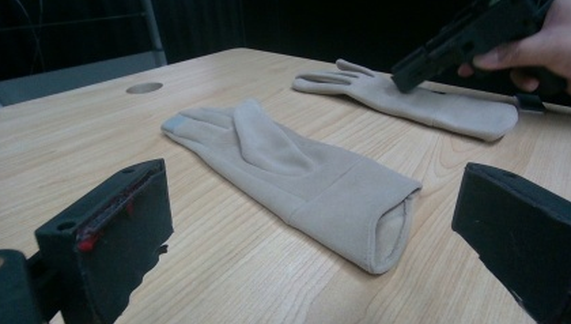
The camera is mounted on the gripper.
How much farther off is the spot at (347,105) than the spot at (447,248)? Measure in cm.
17.2 cm.

Which object lies further away from the lens, the spot at (316,94) or the spot at (292,181)?
The spot at (316,94).

Which is further into the scene, the spot at (306,157) or the spot at (191,294)?
The spot at (306,157).

What is the distance between the camera and the spot at (500,42)? Measure in cm.
25.0 cm.

